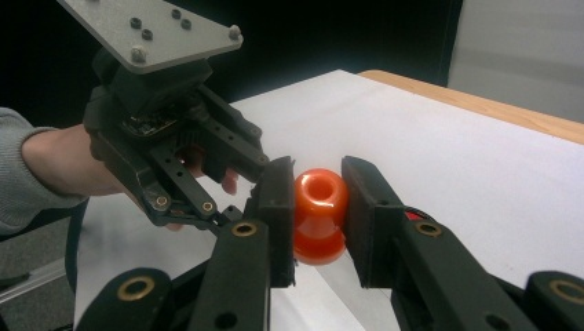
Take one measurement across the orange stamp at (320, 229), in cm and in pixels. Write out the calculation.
Real span ≈ 3.2 cm
Edge pixels: (319, 264), (322, 169)
Span in the image = sqrt((322 - 319)^2 + (264 - 169)^2) = 95 px
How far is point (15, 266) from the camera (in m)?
1.201
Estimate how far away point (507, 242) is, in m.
0.232
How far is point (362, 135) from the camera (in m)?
0.397
